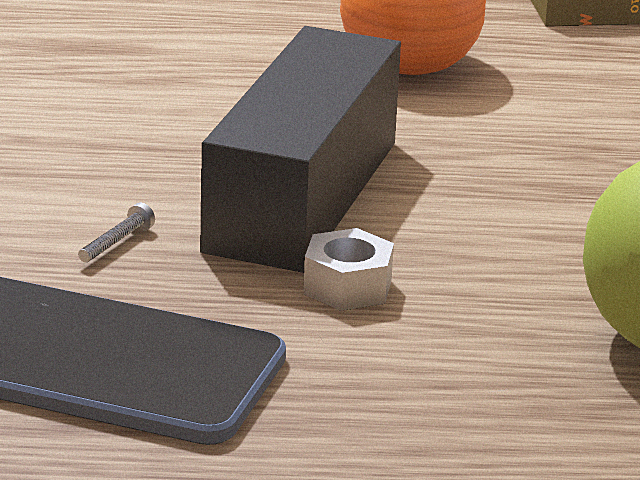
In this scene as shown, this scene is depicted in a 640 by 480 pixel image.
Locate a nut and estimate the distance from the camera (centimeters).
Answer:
(348,269), 87.3 centimeters

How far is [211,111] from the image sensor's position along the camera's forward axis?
1.033 metres

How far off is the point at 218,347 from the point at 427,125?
22.9cm

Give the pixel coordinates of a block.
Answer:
(298,147)

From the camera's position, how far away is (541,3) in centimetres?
114.0

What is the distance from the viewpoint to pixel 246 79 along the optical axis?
106.5cm

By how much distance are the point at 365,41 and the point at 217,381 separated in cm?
22.4

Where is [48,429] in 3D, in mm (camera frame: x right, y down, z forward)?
(-95, 66, 799)

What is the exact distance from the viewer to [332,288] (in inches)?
34.54

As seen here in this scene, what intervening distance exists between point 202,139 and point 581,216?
0.565 feet

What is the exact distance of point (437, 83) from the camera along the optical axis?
106.9 centimetres

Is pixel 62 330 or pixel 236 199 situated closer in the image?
pixel 62 330

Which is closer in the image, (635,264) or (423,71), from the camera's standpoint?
(635,264)

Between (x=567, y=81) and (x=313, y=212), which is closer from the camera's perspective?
(x=313, y=212)

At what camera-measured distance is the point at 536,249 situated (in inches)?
36.58

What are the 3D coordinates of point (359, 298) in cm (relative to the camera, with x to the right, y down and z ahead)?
(1.5, 2.2, 87.9)

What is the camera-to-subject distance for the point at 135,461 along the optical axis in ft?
2.570

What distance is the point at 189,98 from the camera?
1.044 metres

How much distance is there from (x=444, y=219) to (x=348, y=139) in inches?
2.14
